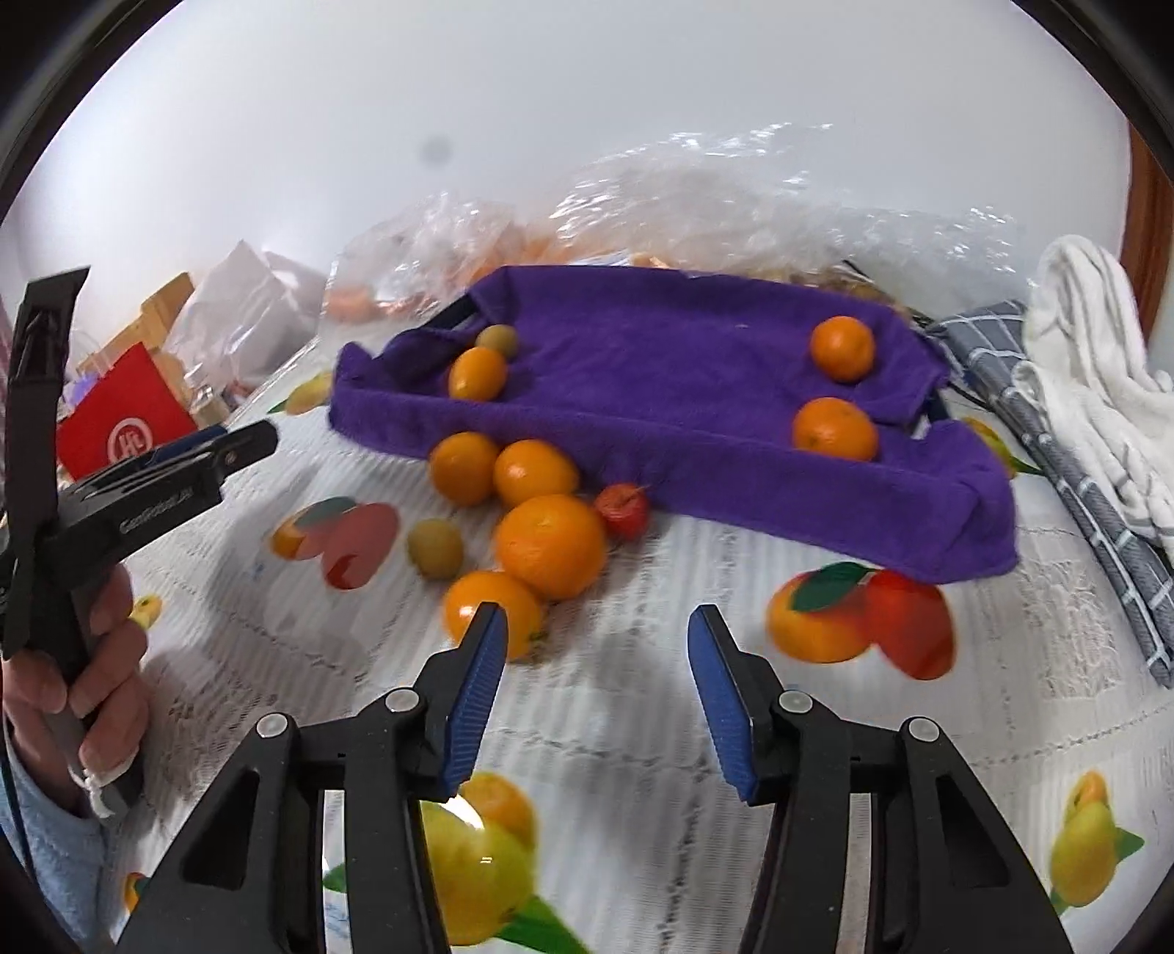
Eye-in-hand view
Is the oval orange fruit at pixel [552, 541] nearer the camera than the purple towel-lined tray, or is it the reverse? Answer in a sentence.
Comparing the oval orange fruit at pixel [552, 541] with the purple towel-lined tray, the nearer to the camera is the oval orange fruit.
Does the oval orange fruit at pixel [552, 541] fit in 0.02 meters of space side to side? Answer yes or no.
no
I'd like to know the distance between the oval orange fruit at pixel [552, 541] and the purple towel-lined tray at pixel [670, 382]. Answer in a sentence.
Taking depth into account, the oval orange fruit at pixel [552, 541] and the purple towel-lined tray at pixel [670, 382] are 0.143 meters apart.
